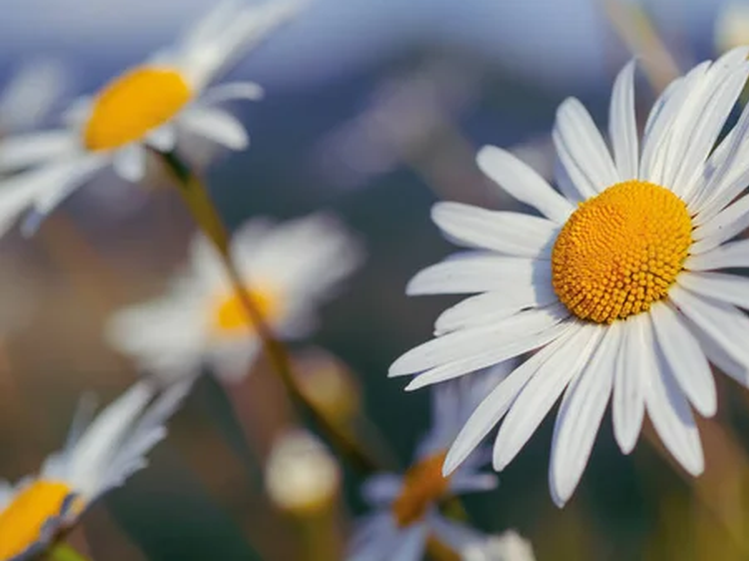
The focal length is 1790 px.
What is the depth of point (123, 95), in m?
0.234
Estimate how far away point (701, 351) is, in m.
0.155
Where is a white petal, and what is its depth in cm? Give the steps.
Location: (582, 417)
Edge pixels: (555, 502), (611, 327)
Size in pixels = √((611 − 555)² + (502 − 327)²) = 184 px
Physical size ≈ 1.6 cm
Depth = focal length × physical size ÷ size in pixels = 1790 × 1.6 ÷ 184 = 15.6 cm
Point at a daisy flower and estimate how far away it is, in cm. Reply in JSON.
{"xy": [626, 271], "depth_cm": 17.0}
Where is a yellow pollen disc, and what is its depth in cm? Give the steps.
Location: (621, 251)
Edge pixels: (565, 306), (676, 196)
Size in pixels = √((676 − 565)² + (306 − 196)²) = 156 px
Physical size ≈ 1.5 cm
Depth = focal length × physical size ÷ size in pixels = 1790 × 1.5 ÷ 156 = 17.2 cm
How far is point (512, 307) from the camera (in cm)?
17.8
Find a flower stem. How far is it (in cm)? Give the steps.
Location: (258, 321)
Edge pixels: (165, 155), (364, 473)
Size in pixels = √((364 − 165)² + (473 − 155)²) = 375 px
Physical size ≈ 4.3 cm
Depth = focal length × physical size ÷ size in pixels = 1790 × 4.3 ÷ 375 = 20.5 cm
